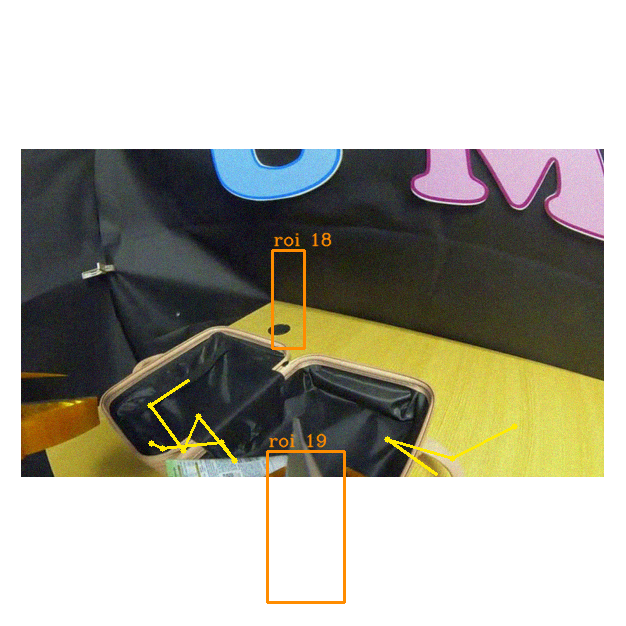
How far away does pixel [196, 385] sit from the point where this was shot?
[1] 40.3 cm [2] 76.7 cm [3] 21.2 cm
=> 1
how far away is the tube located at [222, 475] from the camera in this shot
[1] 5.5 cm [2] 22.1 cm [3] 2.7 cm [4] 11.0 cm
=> 2
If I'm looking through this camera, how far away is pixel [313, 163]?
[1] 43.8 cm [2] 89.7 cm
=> 1
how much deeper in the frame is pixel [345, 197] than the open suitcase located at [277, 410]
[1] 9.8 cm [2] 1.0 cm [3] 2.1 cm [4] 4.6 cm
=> 1
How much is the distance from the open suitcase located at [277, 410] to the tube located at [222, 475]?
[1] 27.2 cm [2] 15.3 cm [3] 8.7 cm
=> 2
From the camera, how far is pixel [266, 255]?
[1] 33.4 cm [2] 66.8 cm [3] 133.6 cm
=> 2
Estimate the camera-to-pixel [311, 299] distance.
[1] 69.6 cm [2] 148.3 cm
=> 1
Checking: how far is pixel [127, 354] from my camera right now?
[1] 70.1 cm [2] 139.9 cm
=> 1
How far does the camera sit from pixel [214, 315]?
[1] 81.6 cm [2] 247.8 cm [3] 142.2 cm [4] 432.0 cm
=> 1
